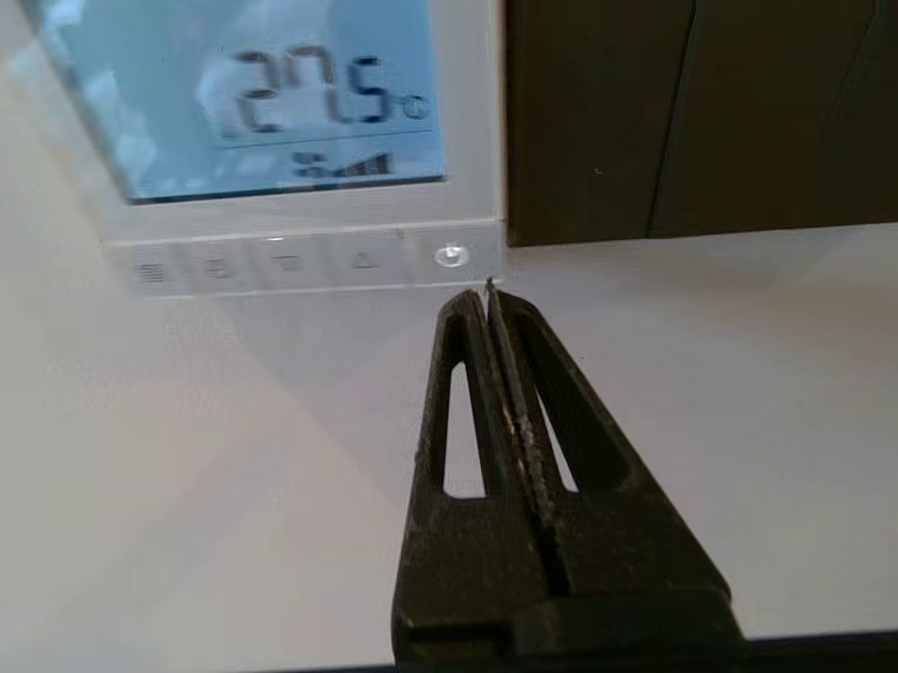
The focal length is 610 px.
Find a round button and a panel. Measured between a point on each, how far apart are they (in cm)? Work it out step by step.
Round button: at (452, 254), depth: about 11.9 cm
Panel: at (298, 228), depth: about 11.9 cm
Gap in the image plane: about 3.1 cm
Depth gap = 11.9 - 11.9 = 0.0 cm
Distance = sqrt(gap in the image plane^2 + depth gap^2) = sqrt(3.1^2 + 0.0^2) = 3.1 cm
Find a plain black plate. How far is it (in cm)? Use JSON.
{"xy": [701, 112], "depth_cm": 10.3}
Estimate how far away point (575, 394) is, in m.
0.101
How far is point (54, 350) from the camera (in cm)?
17.2
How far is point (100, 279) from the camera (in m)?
0.153
